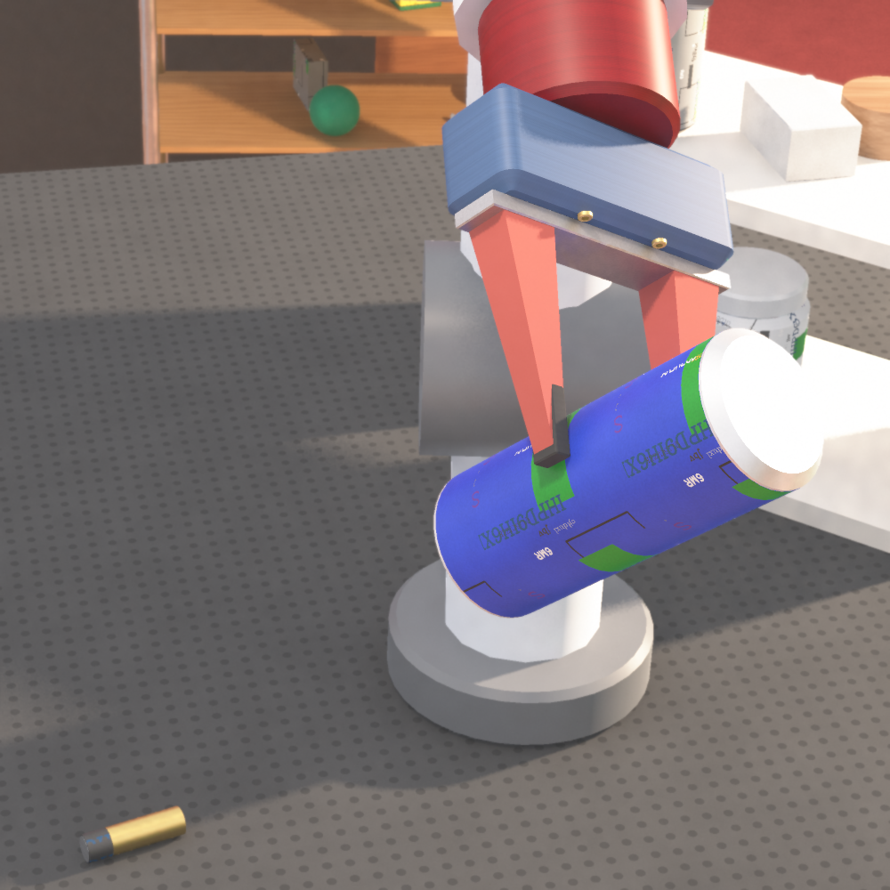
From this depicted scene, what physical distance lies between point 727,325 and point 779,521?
12.3 centimetres

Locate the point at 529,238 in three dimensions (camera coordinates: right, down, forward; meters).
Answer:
(0.027, -0.067, 0.776)

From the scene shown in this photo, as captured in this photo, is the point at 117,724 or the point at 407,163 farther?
the point at 407,163

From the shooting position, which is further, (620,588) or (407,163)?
(407,163)

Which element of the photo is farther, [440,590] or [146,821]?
[440,590]

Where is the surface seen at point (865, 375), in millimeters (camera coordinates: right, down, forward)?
(273, -45, 1562)

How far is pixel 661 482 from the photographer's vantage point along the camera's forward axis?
732 millimetres

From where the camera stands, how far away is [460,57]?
3.895 m

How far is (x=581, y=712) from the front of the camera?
4.062 ft

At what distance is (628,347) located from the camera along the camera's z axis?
1.147m

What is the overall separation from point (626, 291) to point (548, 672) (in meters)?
0.213

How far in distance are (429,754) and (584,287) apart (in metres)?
0.262

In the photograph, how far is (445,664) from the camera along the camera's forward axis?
1245mm

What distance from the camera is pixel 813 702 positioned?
1287 mm

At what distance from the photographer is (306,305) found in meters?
1.644

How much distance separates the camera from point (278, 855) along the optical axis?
1.167m

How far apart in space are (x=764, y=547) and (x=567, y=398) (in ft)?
0.989

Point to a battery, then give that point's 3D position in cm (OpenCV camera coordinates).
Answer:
(133, 834), at (-15.0, 18.7, 115.8)
